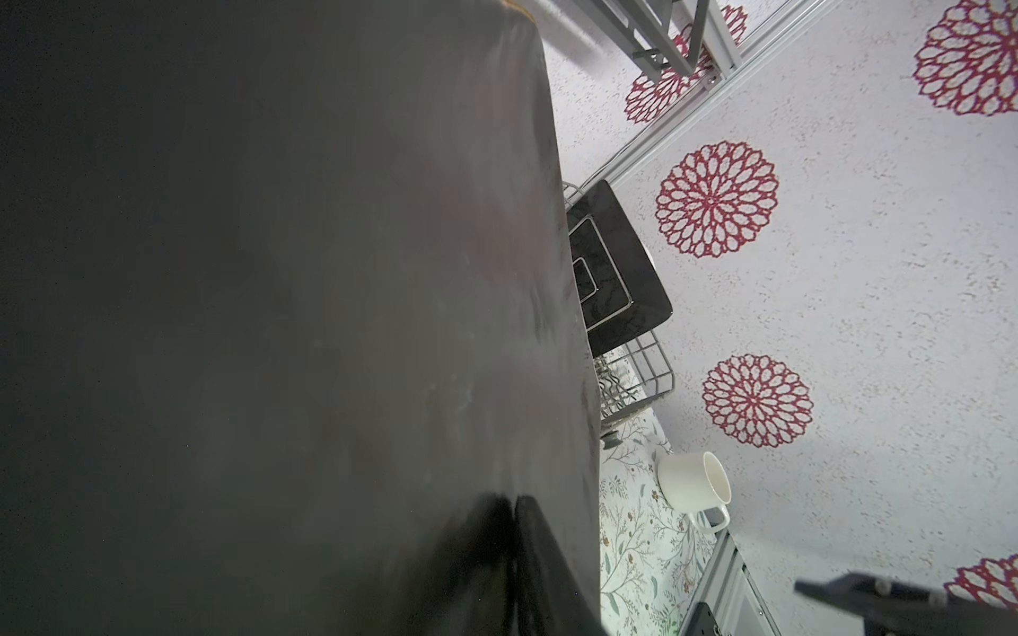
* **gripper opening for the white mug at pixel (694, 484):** 0.11 m
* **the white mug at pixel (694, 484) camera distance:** 0.62 m
